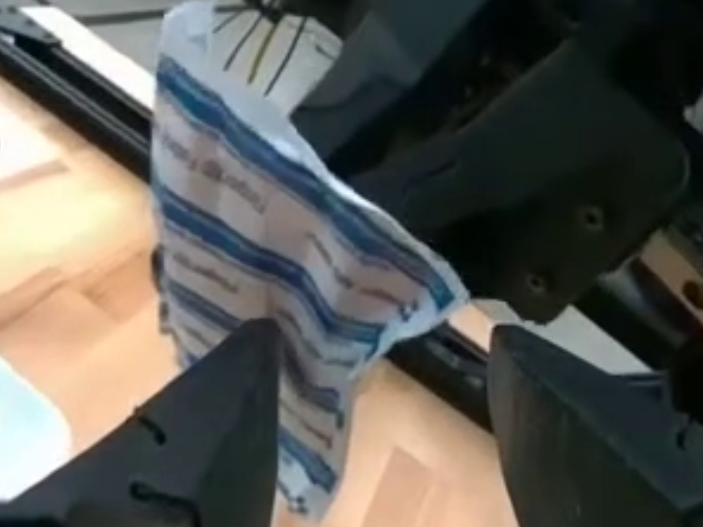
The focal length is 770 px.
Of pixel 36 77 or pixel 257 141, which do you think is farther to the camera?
pixel 36 77

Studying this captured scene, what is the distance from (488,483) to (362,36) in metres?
0.44

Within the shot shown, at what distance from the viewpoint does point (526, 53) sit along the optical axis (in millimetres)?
147

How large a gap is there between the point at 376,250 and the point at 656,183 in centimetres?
5.1

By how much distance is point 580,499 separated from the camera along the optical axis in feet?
0.26

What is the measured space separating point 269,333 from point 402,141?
55 mm

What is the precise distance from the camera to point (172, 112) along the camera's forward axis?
0.10m

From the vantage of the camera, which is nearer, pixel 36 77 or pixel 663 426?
pixel 663 426

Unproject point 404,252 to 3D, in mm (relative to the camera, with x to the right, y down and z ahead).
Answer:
(7, -1, 97)

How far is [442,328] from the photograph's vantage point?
61.4cm

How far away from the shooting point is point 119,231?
0.52 metres

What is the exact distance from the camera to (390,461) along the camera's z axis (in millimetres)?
485

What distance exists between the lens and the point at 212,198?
0.337 feet

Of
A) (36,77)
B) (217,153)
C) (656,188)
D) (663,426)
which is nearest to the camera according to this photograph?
(663,426)

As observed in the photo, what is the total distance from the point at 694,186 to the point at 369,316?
69 mm

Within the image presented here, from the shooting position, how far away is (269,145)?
0.308 feet

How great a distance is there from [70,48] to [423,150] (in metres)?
0.63

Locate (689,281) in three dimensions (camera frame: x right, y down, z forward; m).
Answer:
(0.061, 0.003, 0.140)

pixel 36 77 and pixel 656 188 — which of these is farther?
pixel 36 77

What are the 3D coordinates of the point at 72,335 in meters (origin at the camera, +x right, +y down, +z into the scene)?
(-0.152, 0.039, 0.416)

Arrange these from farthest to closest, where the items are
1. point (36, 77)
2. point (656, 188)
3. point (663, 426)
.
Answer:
point (36, 77)
point (656, 188)
point (663, 426)

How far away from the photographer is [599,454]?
0.08m

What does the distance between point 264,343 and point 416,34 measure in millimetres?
66
